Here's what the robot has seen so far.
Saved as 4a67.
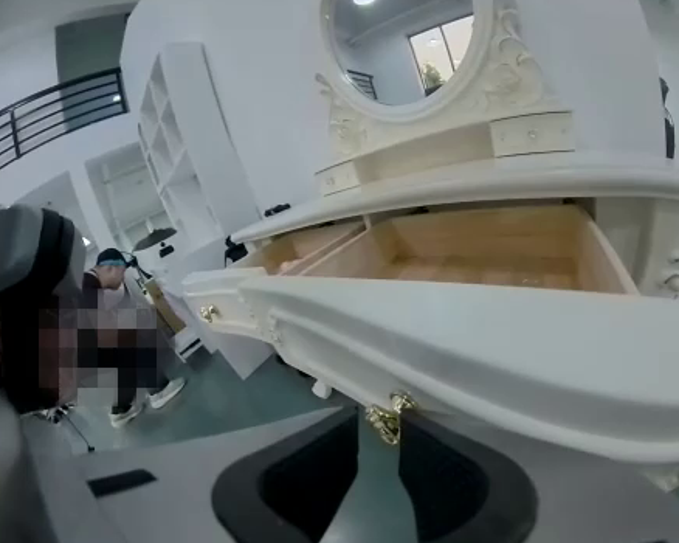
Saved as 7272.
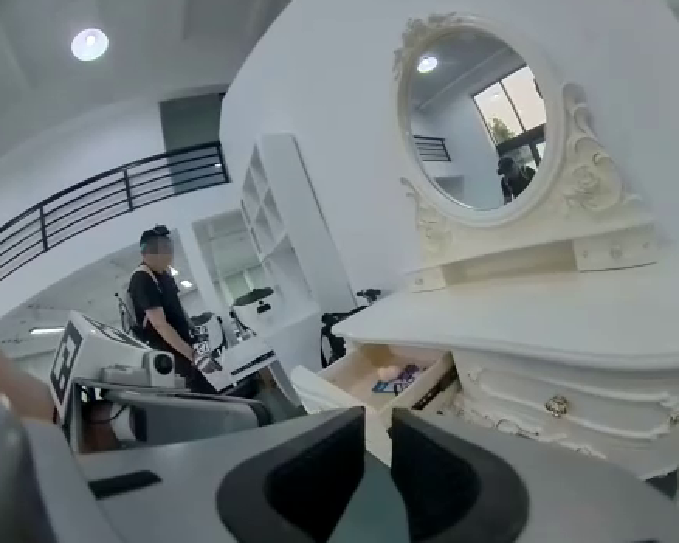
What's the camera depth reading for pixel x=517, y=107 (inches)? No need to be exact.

18 inches

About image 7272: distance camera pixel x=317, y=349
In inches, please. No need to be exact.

53 inches

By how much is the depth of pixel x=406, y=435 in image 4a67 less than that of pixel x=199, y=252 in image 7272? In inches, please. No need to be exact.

128 inches

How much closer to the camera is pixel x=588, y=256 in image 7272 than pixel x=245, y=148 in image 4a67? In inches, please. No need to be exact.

35 inches

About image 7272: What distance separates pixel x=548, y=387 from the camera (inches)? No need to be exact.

9 inches

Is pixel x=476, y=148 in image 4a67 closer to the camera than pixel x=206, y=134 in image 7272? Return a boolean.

true

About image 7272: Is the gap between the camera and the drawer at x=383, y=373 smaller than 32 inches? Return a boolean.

true

